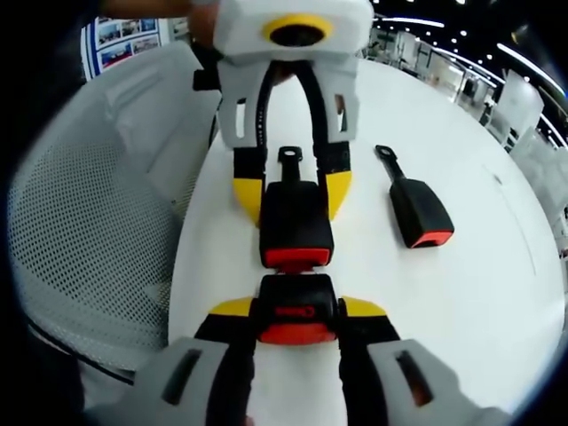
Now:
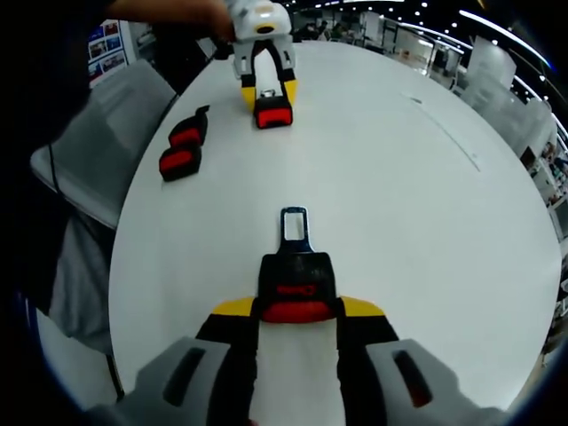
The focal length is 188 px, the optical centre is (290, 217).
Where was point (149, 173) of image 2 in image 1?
[209, 295]
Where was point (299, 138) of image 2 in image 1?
[447, 270]
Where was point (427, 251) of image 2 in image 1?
out of view
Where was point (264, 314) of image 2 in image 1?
on the gripper
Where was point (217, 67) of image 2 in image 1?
hidden
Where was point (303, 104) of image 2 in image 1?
hidden
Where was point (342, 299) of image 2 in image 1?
on the gripper
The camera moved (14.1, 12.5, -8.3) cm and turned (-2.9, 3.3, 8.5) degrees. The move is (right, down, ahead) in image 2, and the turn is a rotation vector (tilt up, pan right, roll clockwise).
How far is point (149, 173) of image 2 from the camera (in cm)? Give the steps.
Same point in image 1: (209, 295)
Lens distortion: too large to triangulate
Depth by eye ≈ 20.7 cm
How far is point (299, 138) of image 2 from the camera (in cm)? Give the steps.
Same point in image 1: (447, 270)
Lens distortion: too large to triangulate
Depth by eye ≈ 22.6 cm
